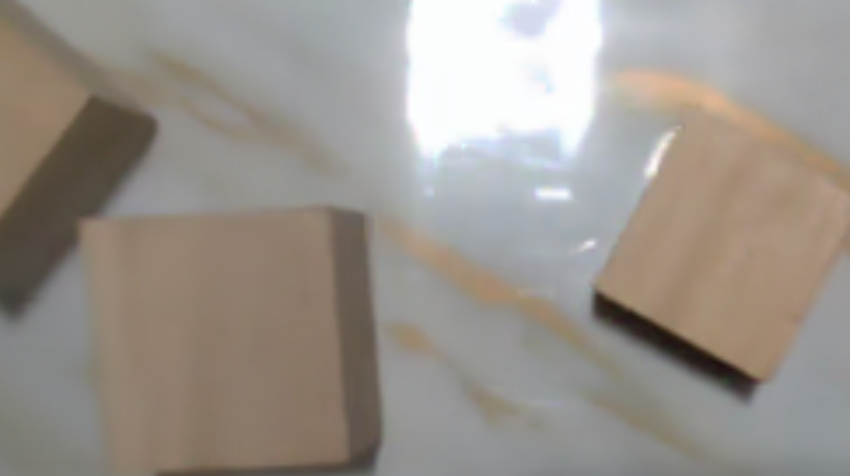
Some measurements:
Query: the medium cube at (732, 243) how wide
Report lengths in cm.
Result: 4.7 centimeters.
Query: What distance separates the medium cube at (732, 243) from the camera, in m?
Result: 0.376 meters.
